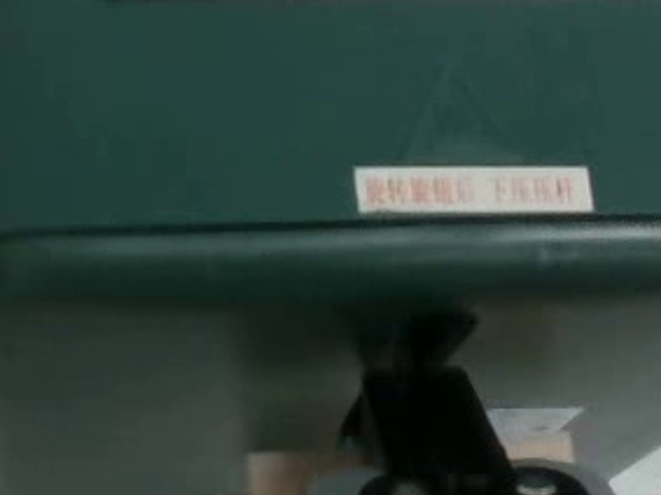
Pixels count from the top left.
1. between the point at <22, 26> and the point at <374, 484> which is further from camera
My answer is the point at <22, 26>.
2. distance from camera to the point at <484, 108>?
Close to 18.5 cm.
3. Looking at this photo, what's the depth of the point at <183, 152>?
The depth is 17.5 cm.
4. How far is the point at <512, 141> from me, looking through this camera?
It's 18.4 cm away.
